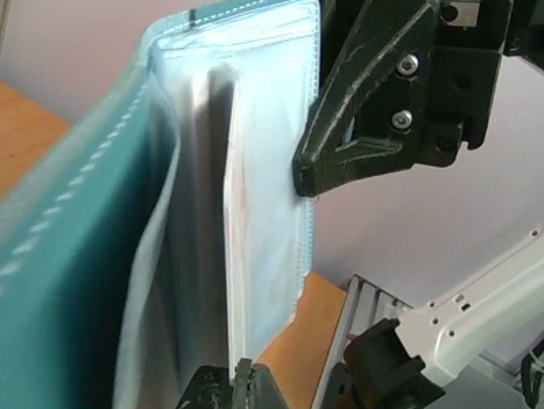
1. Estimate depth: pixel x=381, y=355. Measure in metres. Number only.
0.51
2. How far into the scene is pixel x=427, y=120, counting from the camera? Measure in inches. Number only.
8
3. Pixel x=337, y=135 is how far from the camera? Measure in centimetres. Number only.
16
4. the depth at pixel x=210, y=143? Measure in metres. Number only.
0.11
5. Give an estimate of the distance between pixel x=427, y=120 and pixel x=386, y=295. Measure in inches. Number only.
27
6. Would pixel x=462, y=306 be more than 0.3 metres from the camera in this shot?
yes
